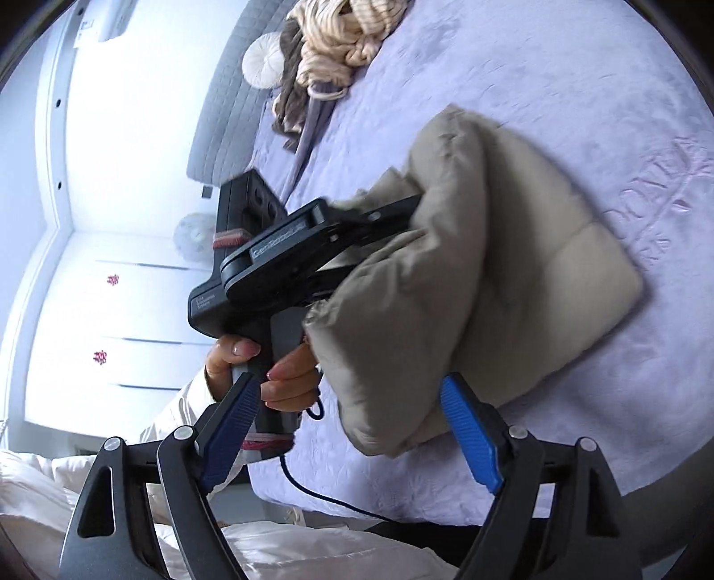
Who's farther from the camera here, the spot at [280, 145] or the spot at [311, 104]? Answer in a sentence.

The more distant is the spot at [280, 145].

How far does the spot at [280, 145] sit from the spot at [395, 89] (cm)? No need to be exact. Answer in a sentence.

I get 76 cm.

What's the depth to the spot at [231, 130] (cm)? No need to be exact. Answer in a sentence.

I'd say 146 cm.

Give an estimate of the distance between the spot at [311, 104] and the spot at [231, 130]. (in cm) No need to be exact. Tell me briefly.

Estimated: 122 cm.

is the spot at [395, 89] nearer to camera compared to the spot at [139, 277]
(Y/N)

Y

